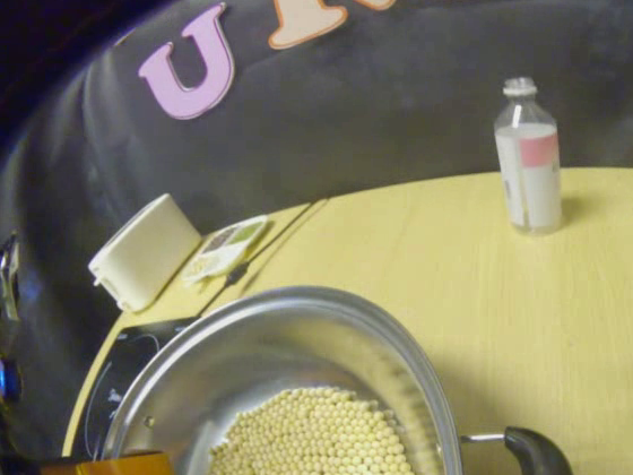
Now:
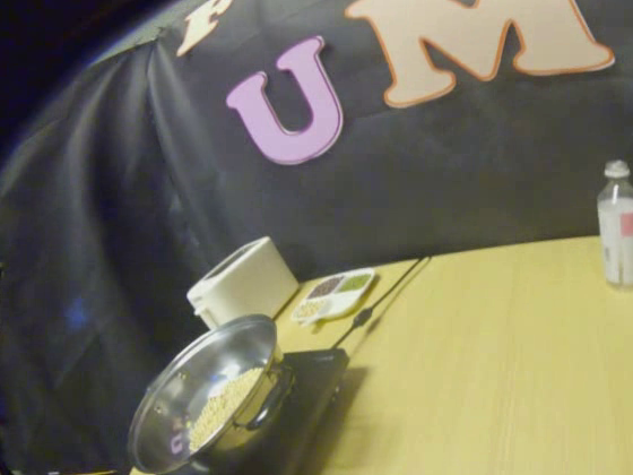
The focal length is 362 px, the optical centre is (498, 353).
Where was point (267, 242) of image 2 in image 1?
[165, 200]
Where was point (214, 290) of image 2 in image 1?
[109, 257]
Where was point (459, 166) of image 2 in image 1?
[353, 99]
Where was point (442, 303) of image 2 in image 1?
[323, 255]
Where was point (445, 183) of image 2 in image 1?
[339, 119]
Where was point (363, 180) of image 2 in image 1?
[255, 124]
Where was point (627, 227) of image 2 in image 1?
[533, 157]
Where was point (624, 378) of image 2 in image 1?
[506, 353]
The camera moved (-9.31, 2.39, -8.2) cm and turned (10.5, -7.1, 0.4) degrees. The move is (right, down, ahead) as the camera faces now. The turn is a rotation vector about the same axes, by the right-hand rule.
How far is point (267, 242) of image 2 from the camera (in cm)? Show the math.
In image 1: (165, 200)
Lens distortion: too large to triangulate
Depth ≈ 62.8 cm
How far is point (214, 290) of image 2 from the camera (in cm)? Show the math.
In image 1: (109, 257)
Lens distortion: too large to triangulate
Depth ≈ 50.7 cm
